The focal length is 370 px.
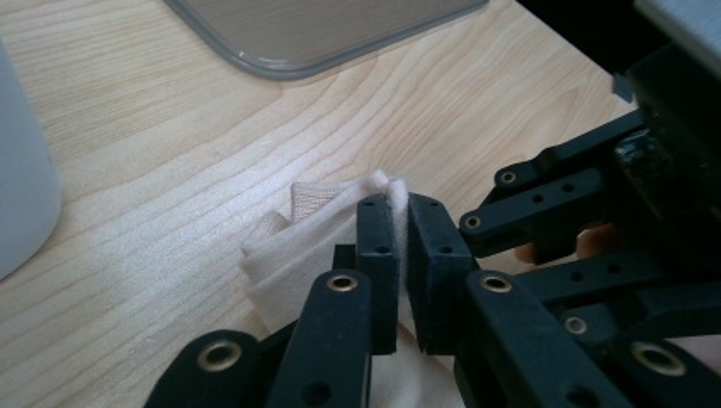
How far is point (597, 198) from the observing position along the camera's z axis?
120 mm

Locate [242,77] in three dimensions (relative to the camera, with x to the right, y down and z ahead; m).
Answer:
(-0.063, -0.067, 0.195)

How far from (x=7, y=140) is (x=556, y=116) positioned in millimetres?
324

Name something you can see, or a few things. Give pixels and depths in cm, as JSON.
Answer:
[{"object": "cloth", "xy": [291, 255], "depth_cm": 10.4}]

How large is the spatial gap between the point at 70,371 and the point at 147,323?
0.073ft

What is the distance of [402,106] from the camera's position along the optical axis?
23.0 cm

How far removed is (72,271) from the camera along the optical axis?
121 millimetres

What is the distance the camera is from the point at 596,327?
0.10 metres

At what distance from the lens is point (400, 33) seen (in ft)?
0.89

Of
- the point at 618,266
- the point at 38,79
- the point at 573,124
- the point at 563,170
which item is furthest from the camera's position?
the point at 573,124

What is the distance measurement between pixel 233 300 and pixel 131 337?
33mm

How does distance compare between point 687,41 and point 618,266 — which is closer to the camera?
point 687,41

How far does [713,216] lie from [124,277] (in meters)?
0.18

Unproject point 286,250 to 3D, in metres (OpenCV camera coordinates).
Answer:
(-0.021, 0.013, 0.103)

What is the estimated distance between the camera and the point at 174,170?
153 mm

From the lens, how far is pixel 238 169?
16.4 cm

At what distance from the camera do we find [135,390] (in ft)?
0.36

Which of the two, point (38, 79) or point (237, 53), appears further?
point (237, 53)
